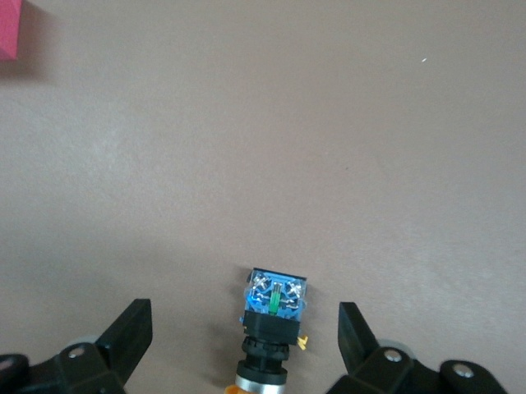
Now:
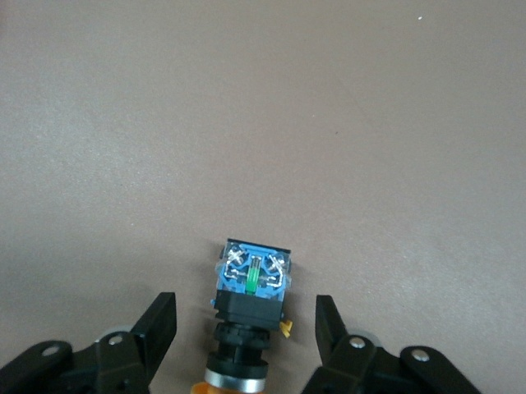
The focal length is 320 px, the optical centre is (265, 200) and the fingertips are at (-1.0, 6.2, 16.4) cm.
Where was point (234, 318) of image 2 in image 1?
[259, 335]
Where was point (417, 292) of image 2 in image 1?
[417, 311]
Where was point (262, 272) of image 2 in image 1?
[282, 295]
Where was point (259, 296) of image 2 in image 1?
[280, 316]
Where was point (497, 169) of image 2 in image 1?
[492, 201]
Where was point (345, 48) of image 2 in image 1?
[355, 91]
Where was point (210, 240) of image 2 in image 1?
[237, 264]
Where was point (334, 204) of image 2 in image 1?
[344, 233]
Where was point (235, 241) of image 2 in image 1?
[260, 270]
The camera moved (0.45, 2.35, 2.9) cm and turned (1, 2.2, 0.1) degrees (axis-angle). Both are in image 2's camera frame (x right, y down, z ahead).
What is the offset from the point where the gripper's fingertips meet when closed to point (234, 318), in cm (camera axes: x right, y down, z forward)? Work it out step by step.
Same point in image 1: (259, 335)
Lens distortion: small
With the camera's turn undone = (259, 335) rotated by (-1, -2.2, -0.1) degrees = (247, 342)
Parallax in y = 342 - 318 = 24 px
Pixels from centre = 342 - 200 = 142 px
Depth = (focal length × move down - pixels from centre × move ahead) / parallax = (320 × 2.35 - 142 × 2.9) / 24 = (752 - 411.8) / 24 = 340.2 / 24 = 14.2 cm
Right of the camera = (x - centre x) × depth / focal length = (234 - 265) × 14.2 / 320 = -1.4 cm
Down from the camera = (y - centre y) × depth / focal length = (318 - 200) × 14.2 / 320 = 5.2 cm
From the fingertips = (right, down, depth) - fingertips = (-1.4, 5.2, 14.2) - (-1.0, 6.2, 16.4) = (-0.4, -1.0, -2.2) cm
If I closed now, would that point be between the fingertips? maybe
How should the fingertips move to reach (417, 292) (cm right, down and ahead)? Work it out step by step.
Same point in image 1: (417, 311)
Lens distortion: small
With the camera's turn undone = (417, 311) rotated by (-1, -2.2, -0.1) degrees = (403, 315)
Parallax in y = 315 - 292 = 23 px
Pixels from centre = 315 - 200 = 115 px
Depth = (focal length × move down - pixels from centre × move ahead) / parallax = (320 × 2.35 - 115 × 2.9) / 23 = (752 - 333.5) / 23 = 418.5 / 23 = 18.2 cm
Right of the camera ≈ 8.8 cm
Down from the camera ≈ 5.3 cm
From the fingertips = (right, down, depth) - fingertips = (8.8, 5.3, 18.2) - (-1.0, 6.2, 16.4) = (9.8, -0.9, 1.8) cm
If I closed now, would that point be between the fingertips? no
